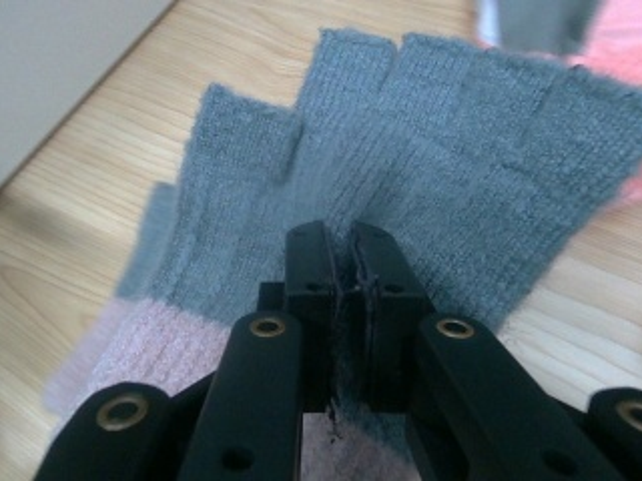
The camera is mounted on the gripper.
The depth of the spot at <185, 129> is 9.9 inches.
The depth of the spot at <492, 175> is 4.5 inches.
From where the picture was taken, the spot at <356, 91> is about 5.3 inches away.
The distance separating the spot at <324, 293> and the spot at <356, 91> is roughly 3.2 inches.
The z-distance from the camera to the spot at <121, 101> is 10.4 inches.
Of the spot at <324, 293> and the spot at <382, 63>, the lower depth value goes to the spot at <324, 293>.
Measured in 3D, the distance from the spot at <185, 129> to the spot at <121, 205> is 2.3 inches.
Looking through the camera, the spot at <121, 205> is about 9.1 inches away.
